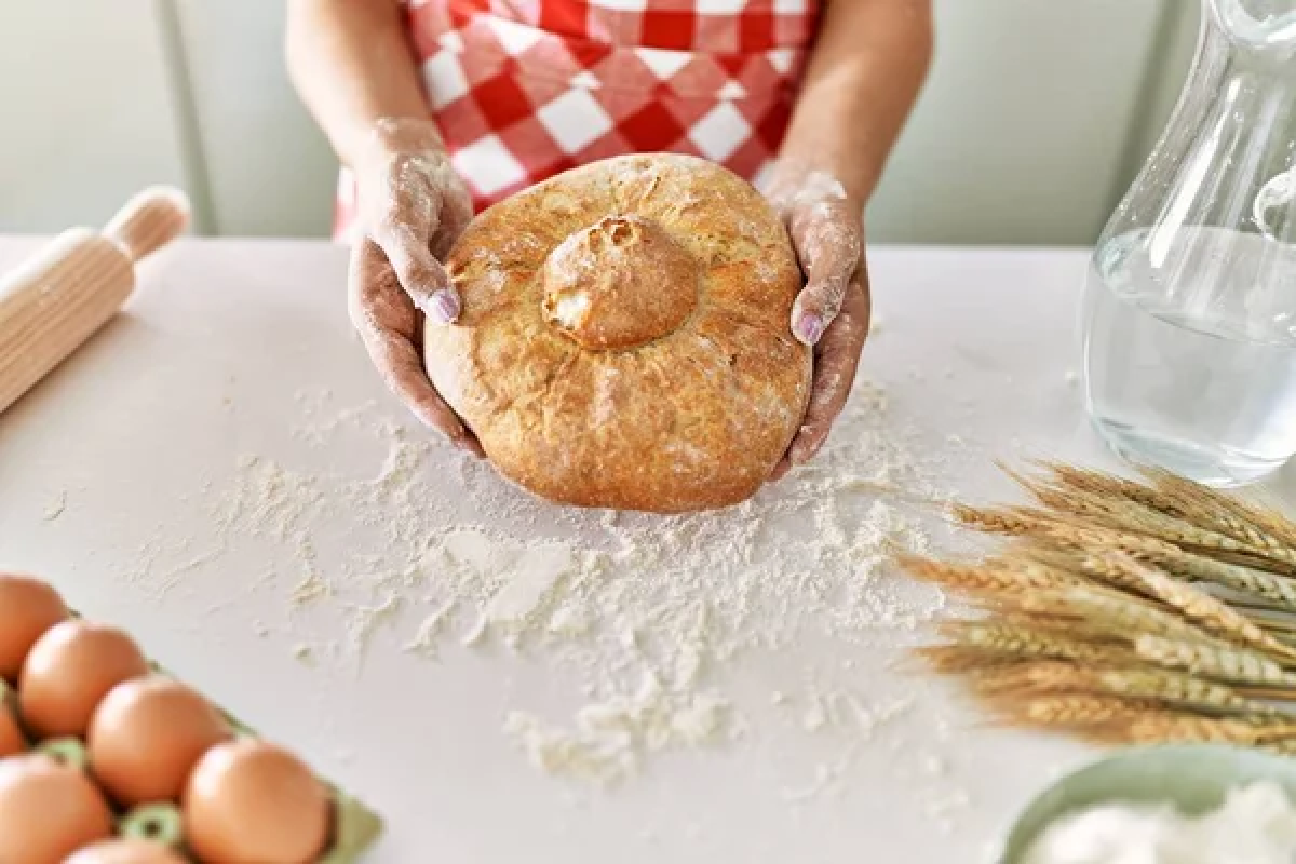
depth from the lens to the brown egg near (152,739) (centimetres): 71.4
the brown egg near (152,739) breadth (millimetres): 48
